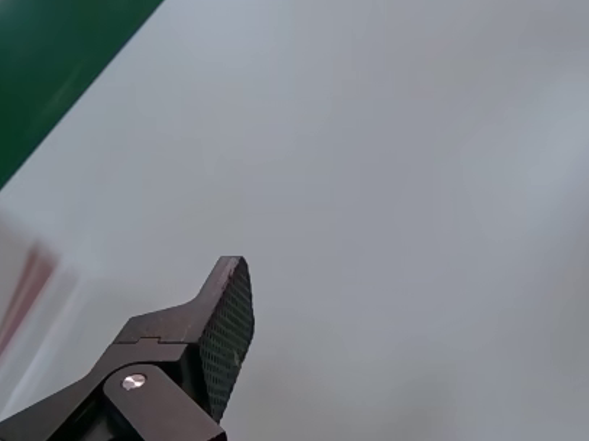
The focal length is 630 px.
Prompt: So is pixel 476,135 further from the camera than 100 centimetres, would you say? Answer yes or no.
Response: No.

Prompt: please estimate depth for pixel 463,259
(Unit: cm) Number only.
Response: 44.6

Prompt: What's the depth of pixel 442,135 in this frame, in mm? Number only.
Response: 478

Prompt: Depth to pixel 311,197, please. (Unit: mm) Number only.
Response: 458

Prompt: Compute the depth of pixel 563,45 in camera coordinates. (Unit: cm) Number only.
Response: 50.9

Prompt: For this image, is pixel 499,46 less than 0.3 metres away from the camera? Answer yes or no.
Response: No.

